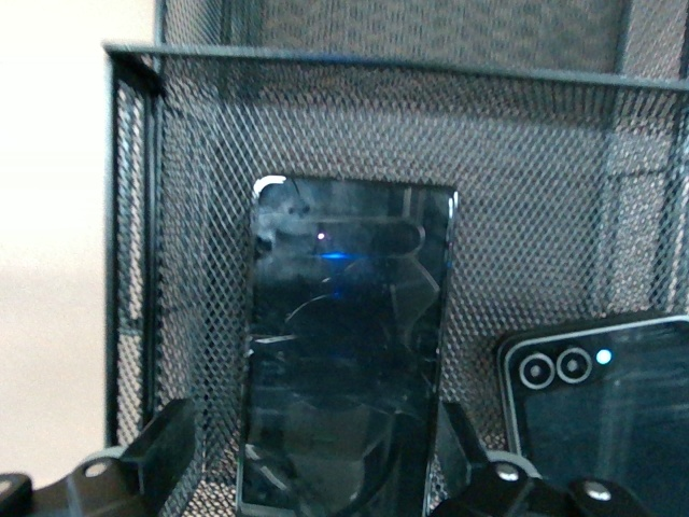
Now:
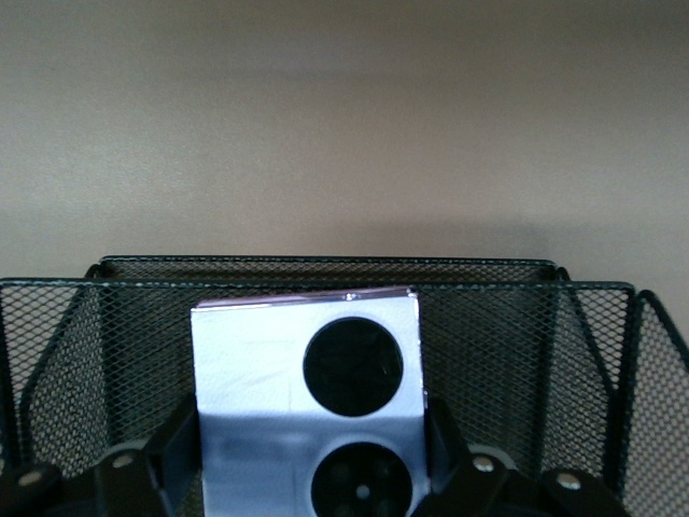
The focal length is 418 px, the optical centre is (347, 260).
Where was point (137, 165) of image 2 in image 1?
out of view
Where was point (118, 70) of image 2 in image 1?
out of view
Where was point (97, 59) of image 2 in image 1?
out of view
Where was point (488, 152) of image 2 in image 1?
out of view
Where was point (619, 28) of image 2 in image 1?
out of view
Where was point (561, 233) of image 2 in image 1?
out of view
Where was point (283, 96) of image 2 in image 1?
out of view
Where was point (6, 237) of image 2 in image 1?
out of view
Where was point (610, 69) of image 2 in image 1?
out of view
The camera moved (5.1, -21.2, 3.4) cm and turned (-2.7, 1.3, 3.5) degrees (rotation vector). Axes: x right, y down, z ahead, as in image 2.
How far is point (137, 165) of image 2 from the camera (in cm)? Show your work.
Same point in image 1: out of view, so can't triangulate
Depth ≈ 21.4 cm
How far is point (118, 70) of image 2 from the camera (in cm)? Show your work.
Same point in image 1: out of view, so can't triangulate
Depth ≈ 20.8 cm
